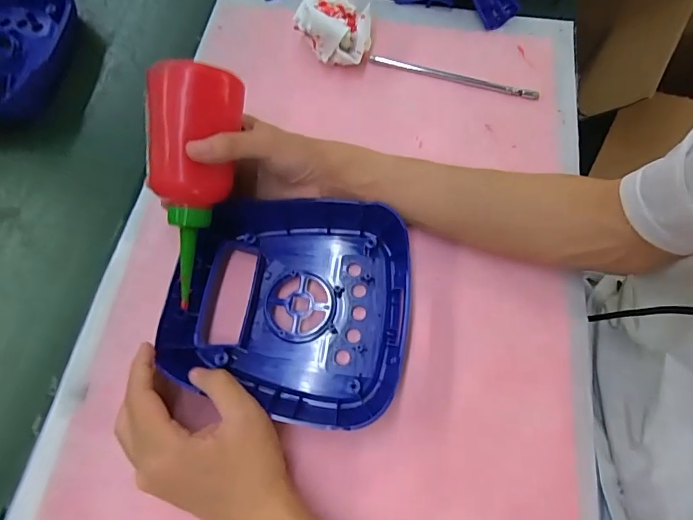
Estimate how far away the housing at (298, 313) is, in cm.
34.5
